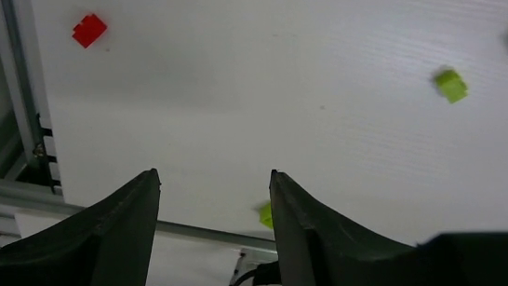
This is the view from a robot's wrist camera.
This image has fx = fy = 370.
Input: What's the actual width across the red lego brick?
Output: I'd say 1.2 centimeters.
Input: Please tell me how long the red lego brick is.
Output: Best guess, 1.8 centimeters.
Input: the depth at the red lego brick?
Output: It's roughly 19.3 centimeters from the lens.
